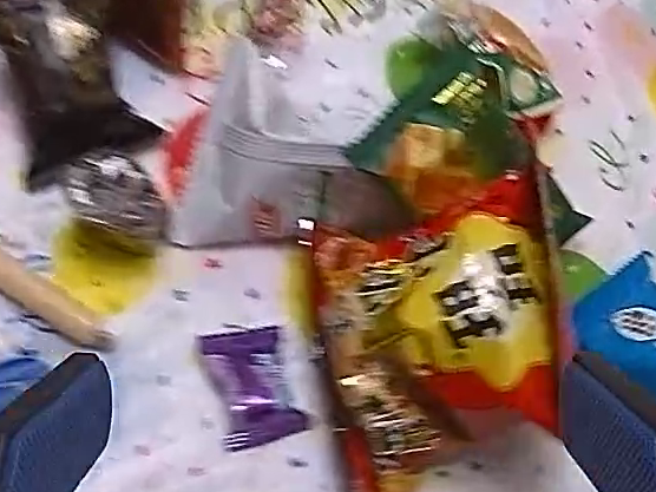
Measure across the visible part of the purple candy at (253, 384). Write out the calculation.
True size ≈ 4.0 cm
Edge pixels: (235, 327), (271, 441)
Apparent size = √((271 - 235)² + (441 - 327)²) = 120 px
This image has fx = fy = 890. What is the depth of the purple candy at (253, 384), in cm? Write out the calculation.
Depth = focal length · true size / apparent size = 890 · 4.0 / 120 = 29.7 cm
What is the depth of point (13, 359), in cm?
27.5
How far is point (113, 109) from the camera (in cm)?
31.4
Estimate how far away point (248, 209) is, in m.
0.301
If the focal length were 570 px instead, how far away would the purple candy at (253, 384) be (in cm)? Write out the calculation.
Depth = focal length · true size / apparent size = 570 · 4.0 / 120 = 19.0 cm
